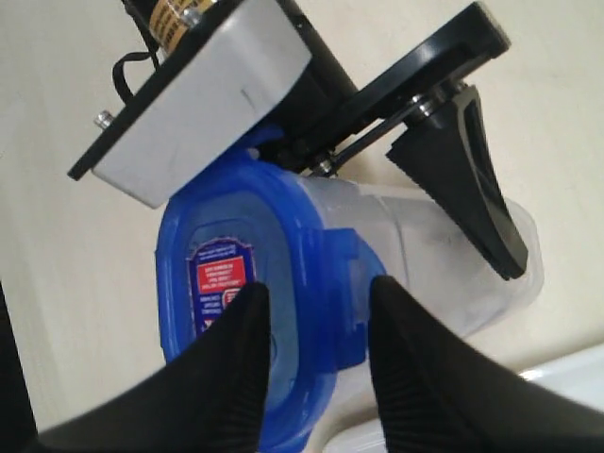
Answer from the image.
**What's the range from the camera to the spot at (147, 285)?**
0.296 m

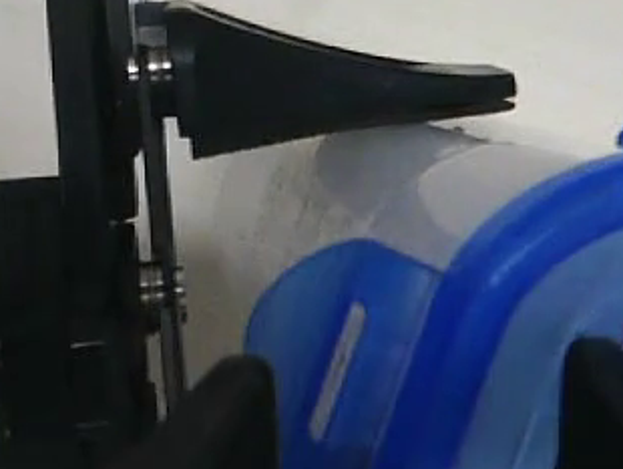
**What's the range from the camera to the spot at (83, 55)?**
0.144 m

